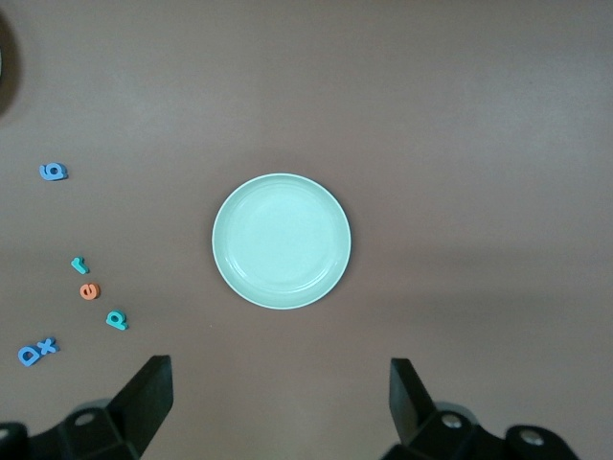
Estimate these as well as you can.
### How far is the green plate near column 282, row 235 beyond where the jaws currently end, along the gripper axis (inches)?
15.3 inches.

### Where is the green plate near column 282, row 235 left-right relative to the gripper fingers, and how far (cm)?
Left 2.5 centimeters.

